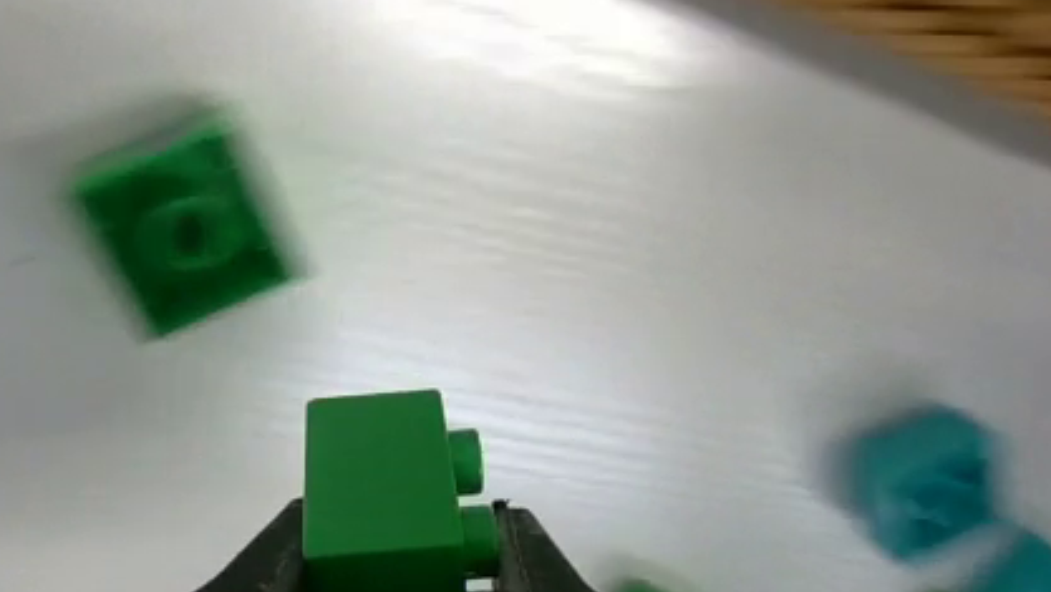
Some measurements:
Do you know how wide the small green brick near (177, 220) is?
Roughly 2.8 cm
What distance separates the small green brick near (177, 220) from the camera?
Roughly 17.8 cm
